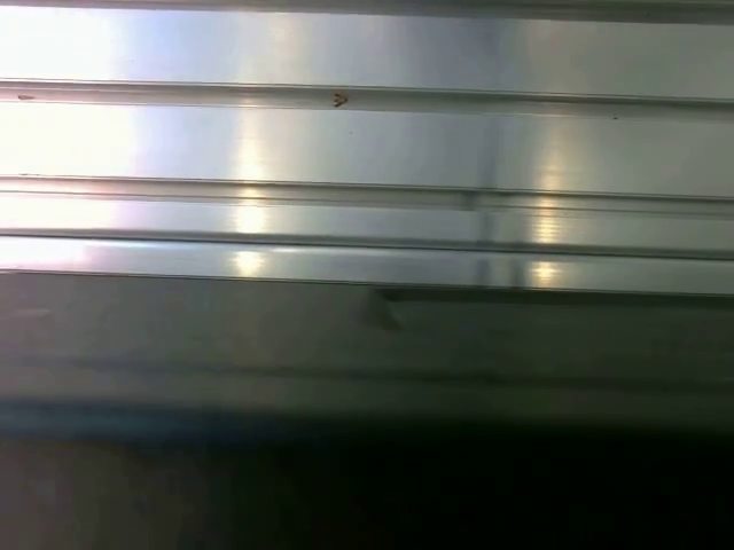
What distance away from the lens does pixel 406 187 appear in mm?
193

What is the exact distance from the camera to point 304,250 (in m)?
0.20

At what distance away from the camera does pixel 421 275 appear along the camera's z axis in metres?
0.19

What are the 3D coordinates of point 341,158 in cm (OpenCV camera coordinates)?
(-1.0, -5.1, 18.9)

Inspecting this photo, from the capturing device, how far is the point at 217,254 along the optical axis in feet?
0.67

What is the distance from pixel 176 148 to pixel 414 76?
0.339ft

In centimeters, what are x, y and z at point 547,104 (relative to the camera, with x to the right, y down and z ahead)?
(7.5, -7.2, 18.5)

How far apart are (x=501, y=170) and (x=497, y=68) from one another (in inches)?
1.61

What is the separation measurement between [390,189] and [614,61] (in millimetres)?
104

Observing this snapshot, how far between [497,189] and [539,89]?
0.140ft

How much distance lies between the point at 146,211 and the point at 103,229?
0.071ft

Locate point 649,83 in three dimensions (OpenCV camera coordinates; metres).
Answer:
(0.116, -0.080, 0.183)

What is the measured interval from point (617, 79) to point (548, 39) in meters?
0.03

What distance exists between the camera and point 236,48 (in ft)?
0.61

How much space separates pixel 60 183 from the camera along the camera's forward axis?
0.654 feet

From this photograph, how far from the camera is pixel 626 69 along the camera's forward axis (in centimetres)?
18.3

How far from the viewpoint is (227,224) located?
8.02 inches

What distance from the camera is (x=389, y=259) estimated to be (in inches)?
7.76
